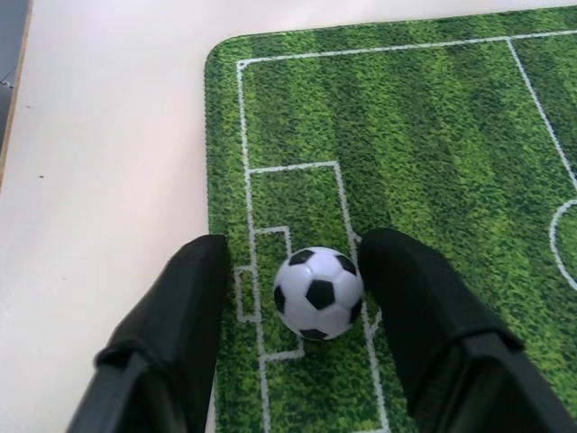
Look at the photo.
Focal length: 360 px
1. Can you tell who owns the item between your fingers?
No, I can't tell who owns it from the photo.
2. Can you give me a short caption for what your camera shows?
Gripper around a mini soccer ball on a pitch mat
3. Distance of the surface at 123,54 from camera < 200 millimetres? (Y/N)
Y.
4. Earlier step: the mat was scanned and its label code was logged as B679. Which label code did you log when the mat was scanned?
The label code I logged for the mat was B679.
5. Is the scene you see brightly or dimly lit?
Brightly lit
